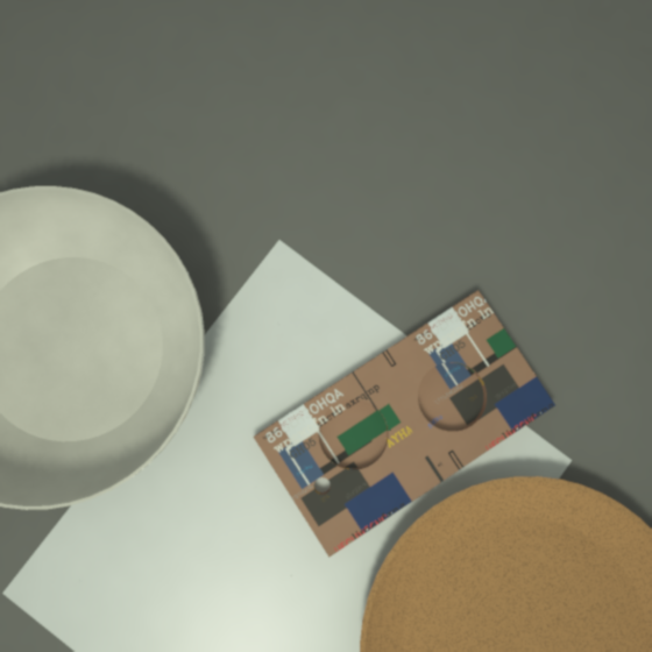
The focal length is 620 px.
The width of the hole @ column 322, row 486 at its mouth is 11 millimeters.
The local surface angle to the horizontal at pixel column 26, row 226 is 45°.
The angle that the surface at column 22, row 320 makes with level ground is 0°.
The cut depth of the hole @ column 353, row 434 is 6 millimeters.
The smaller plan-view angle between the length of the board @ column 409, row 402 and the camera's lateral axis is 33°.
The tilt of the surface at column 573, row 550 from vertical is 90°.
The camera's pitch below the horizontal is 85°.
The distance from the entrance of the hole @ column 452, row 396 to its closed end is 7 millimeters.
